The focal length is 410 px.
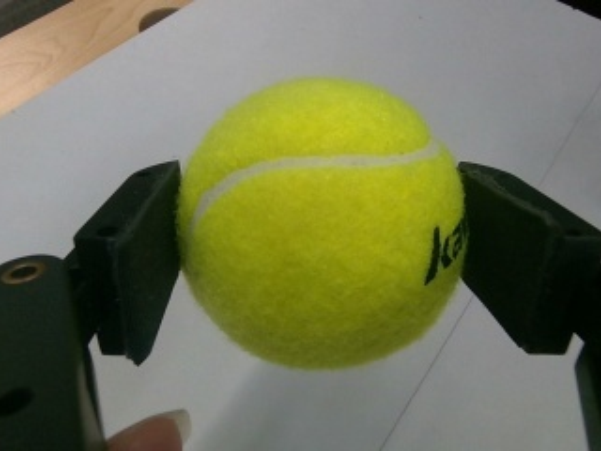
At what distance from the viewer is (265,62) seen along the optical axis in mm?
307

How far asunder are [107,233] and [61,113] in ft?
0.792

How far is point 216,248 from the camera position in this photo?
0.221 ft

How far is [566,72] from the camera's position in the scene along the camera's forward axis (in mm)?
332

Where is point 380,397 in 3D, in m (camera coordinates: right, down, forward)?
(0.038, 0.083, 0.198)

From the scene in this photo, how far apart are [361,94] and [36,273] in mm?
66

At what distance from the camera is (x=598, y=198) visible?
0.272 meters

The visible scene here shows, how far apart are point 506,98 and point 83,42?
345 mm

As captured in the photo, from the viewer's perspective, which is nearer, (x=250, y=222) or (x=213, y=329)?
(x=250, y=222)

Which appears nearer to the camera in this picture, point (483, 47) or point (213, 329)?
point (213, 329)

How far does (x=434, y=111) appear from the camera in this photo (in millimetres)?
298

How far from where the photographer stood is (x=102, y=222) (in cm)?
7.6

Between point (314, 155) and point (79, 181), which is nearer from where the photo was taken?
point (314, 155)

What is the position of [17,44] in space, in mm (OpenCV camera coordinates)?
(-234, -150, 329)

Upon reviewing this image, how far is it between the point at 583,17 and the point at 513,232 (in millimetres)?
400

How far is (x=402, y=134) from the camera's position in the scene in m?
0.067

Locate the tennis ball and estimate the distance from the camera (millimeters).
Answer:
(322,220), 60 millimeters

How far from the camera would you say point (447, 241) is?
6.8cm
